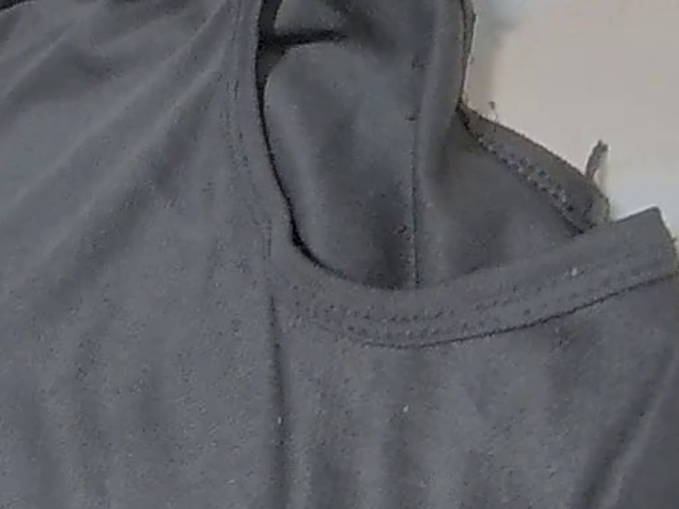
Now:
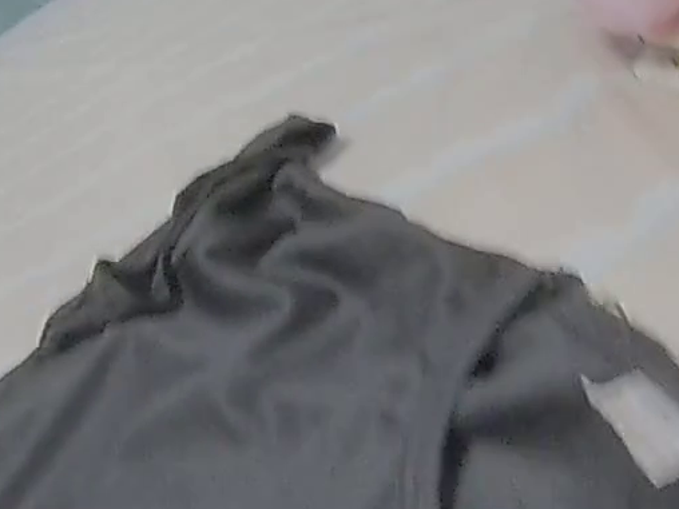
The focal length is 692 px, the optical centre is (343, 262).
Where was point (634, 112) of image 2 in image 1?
out of view
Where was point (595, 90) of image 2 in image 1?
out of view
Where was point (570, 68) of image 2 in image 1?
out of view
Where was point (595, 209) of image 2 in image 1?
out of view
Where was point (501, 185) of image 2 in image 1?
out of view
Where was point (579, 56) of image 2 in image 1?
out of view
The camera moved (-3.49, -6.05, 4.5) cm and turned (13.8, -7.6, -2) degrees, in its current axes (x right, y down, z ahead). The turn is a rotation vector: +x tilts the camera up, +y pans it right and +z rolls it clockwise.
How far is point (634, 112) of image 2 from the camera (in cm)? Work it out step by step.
In image 1: out of view, so can't triangulate
Depth ≈ 24.3 cm
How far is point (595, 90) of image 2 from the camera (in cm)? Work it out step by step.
In image 1: out of view, so can't triangulate
Depth ≈ 26.3 cm
